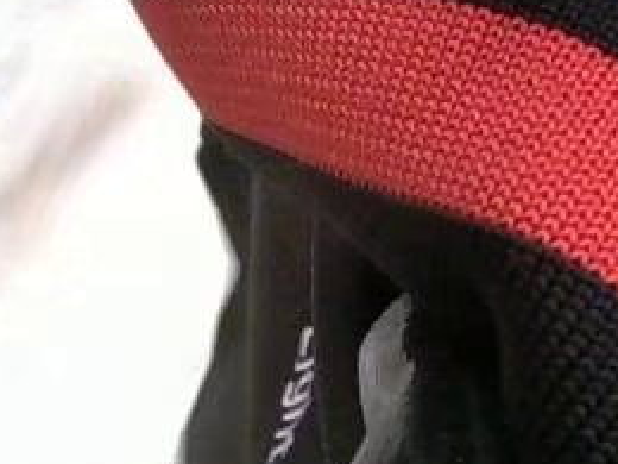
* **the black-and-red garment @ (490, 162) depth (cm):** 6.2
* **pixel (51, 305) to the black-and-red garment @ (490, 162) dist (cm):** 75.6
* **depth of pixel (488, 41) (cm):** 6.1
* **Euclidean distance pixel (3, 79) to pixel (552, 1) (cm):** 87.0
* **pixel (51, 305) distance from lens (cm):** 78.6
